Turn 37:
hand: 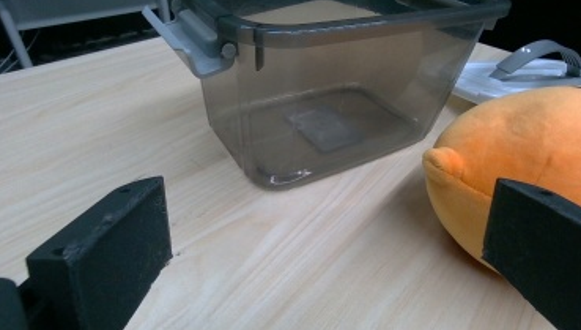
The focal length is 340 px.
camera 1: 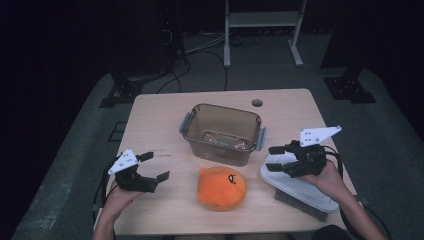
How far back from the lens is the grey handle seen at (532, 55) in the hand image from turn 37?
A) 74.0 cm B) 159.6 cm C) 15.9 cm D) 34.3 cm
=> D
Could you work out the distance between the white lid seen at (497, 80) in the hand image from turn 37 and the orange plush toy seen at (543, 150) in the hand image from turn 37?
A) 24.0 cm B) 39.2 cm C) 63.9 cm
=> A
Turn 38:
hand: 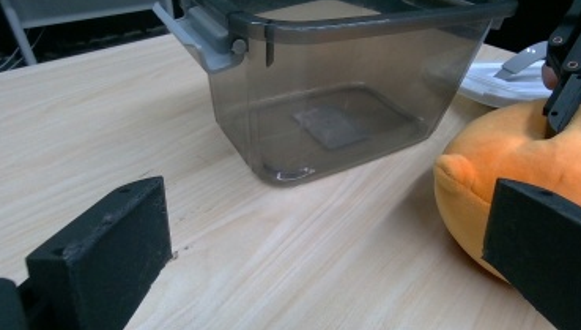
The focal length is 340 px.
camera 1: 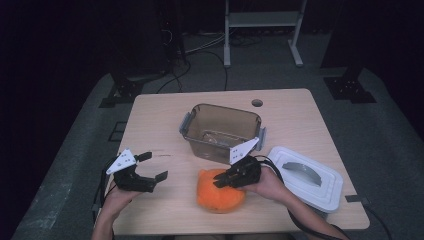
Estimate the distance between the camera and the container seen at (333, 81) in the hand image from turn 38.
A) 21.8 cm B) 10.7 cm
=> A
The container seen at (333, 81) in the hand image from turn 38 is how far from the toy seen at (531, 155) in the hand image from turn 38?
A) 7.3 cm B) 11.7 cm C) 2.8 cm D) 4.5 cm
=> B
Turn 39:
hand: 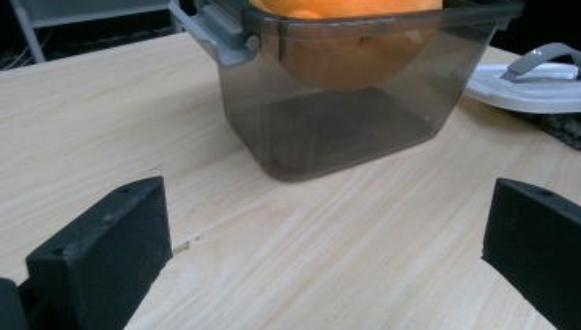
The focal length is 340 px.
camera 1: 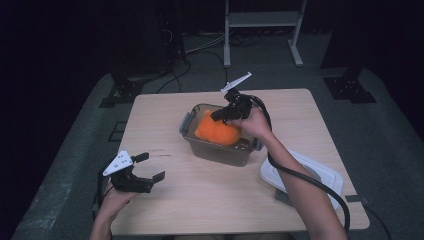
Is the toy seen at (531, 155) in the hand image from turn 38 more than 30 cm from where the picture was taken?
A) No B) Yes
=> A
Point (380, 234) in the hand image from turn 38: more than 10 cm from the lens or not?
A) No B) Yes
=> B
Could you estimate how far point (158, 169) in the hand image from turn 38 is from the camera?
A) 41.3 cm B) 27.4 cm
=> B
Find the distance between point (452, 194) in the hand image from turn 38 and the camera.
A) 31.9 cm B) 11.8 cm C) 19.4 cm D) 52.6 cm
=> C
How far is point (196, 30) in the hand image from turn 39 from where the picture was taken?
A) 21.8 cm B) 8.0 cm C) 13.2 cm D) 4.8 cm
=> A
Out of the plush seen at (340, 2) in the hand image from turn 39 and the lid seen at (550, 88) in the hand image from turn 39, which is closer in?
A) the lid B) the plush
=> B
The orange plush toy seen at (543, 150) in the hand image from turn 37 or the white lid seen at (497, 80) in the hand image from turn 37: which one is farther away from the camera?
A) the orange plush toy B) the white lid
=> B
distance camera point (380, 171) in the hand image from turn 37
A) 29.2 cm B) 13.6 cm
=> A
